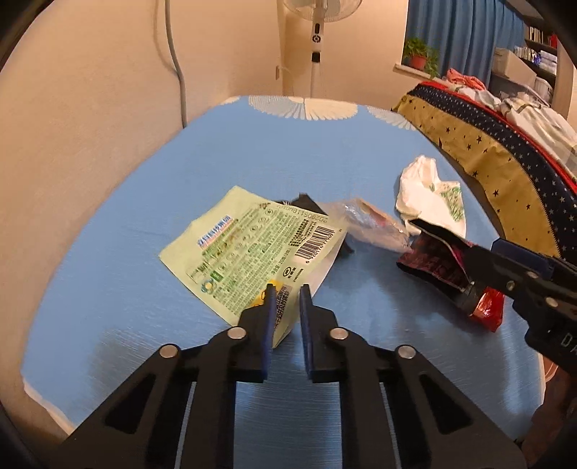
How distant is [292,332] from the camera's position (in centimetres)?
12.6

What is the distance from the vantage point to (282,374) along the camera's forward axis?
10.8 centimetres

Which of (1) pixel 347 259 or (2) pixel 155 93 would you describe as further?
(2) pixel 155 93

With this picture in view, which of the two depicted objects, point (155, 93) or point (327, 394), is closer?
point (327, 394)

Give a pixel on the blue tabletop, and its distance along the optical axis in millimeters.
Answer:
[252,152], 276 millimeters

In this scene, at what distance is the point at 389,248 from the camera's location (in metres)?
0.158

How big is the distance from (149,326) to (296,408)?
0.106 meters

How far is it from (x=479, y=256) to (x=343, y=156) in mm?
227

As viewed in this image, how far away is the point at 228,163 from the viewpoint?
0.254 m

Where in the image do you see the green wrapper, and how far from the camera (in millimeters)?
(252, 249), 162 millimeters

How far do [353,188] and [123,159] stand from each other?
0.285 metres

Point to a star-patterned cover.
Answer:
(505,152)

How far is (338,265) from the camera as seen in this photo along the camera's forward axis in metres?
0.161

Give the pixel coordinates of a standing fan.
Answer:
(316, 43)

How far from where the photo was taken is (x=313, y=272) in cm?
14.0

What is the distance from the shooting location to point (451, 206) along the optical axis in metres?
0.205

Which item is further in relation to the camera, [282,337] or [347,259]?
[347,259]

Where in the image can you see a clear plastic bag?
[368, 224]

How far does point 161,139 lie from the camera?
11.15 inches

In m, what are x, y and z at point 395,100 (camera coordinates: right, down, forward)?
(0.757, -0.959, 1.237)

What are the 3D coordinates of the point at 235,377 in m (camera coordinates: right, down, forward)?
(-0.018, 0.047, 0.061)

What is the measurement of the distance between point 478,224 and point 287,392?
26.5 cm
